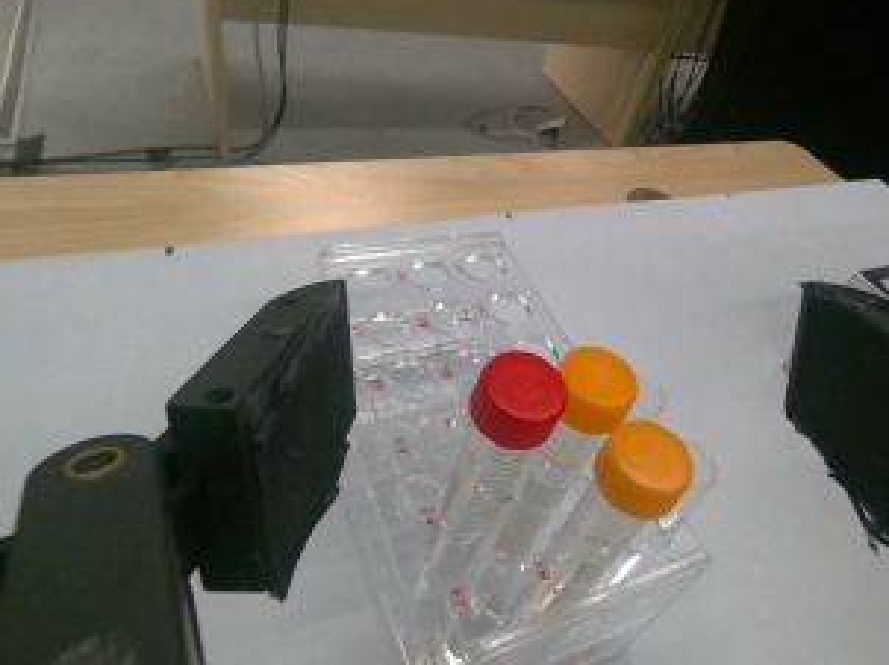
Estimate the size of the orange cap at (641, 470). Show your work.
Actual size: about 2.2 cm
Edge pixels: (616, 508), (669, 430)
Size in the image = sqrt((669 - 616)^2 + (508 - 430)^2) = 94 px
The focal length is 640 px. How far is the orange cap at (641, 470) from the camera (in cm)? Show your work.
Distance = focal length * actual size / size in the image = 640 * 2.2 / 94 = 15.0 cm
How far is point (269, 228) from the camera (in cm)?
38.7
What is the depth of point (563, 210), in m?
0.436
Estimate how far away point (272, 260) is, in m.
0.338
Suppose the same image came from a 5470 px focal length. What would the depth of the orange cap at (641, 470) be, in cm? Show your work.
Distance = focal length * actual size / size in the image = 5470 * 2.2 / 94 = 128.0 cm
